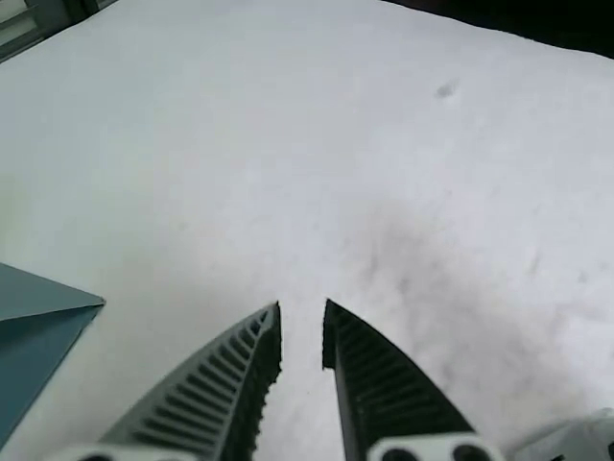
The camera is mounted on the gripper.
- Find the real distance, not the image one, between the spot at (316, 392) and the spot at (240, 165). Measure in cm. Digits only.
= 16.6
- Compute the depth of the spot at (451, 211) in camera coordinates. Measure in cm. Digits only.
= 27.8
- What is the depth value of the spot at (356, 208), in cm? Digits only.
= 28.1
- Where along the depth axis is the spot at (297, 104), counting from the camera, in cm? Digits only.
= 34.9
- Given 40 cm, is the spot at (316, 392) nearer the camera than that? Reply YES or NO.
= YES
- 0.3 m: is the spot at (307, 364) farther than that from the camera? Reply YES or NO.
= NO
